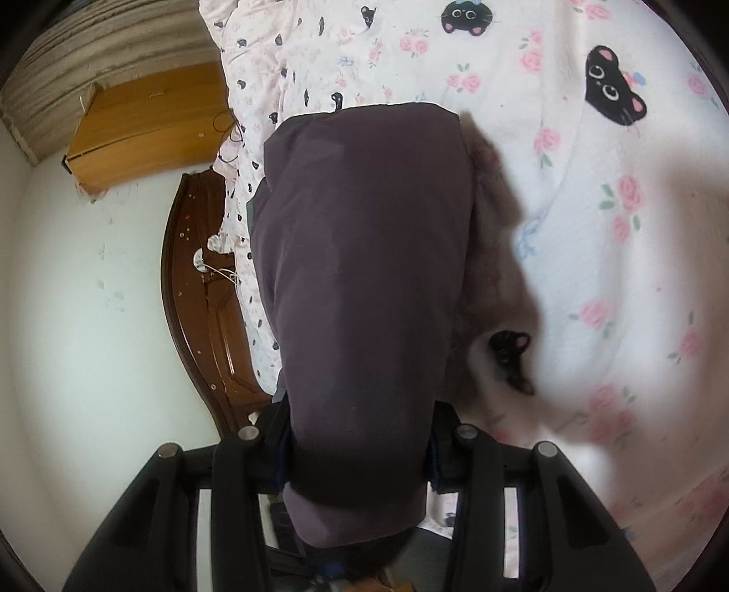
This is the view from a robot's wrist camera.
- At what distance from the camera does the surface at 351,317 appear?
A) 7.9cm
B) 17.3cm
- A
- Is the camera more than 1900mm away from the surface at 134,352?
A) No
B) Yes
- A
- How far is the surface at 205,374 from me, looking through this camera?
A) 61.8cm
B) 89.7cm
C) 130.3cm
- C
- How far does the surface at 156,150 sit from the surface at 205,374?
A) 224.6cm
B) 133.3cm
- B
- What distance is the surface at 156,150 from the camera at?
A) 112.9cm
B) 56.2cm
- A
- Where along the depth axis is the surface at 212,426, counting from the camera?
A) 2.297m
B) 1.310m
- B
